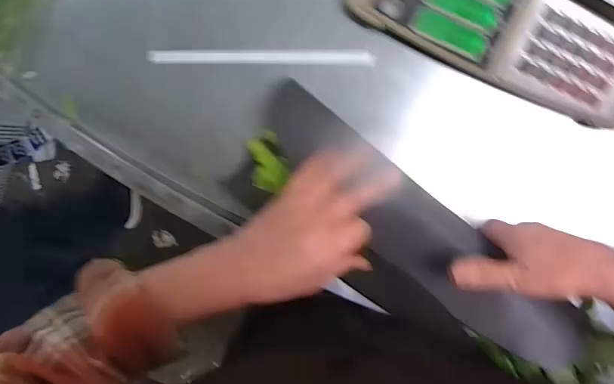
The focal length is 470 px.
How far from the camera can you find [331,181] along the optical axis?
1.214ft

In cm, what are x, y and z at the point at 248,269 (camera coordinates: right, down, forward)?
(-4.5, 5.9, 34.9)

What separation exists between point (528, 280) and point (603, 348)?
12.5cm

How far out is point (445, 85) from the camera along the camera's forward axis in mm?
455

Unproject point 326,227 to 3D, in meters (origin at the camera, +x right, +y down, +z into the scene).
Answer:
(0.014, 0.026, 0.340)

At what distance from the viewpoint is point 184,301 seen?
0.324m

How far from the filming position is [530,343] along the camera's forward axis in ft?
1.131

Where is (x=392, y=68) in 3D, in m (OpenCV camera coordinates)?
(0.087, -0.126, 0.460)

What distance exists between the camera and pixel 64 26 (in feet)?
1.660

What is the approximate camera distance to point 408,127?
484 mm

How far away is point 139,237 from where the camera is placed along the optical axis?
126.8cm

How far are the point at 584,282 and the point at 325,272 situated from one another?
0.647ft

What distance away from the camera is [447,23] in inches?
16.46

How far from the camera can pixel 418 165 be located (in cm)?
49.7
